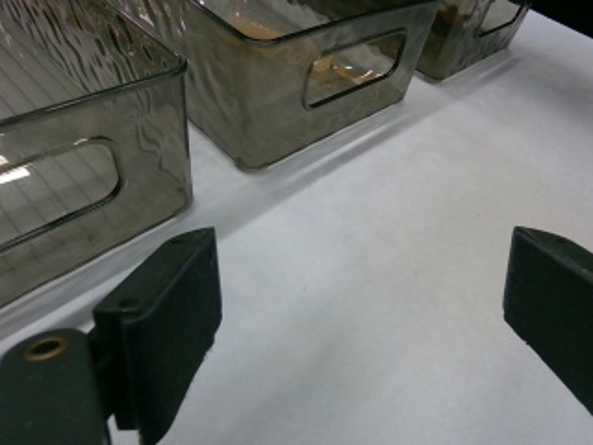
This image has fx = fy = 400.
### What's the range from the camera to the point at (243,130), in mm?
About 208 mm

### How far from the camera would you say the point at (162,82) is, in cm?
About 14.5 cm

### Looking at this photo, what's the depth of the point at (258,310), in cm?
About 17.5 cm

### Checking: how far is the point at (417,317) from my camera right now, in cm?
About 18.1 cm

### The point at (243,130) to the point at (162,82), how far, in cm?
About 6.6 cm

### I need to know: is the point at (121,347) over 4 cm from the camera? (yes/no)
Yes

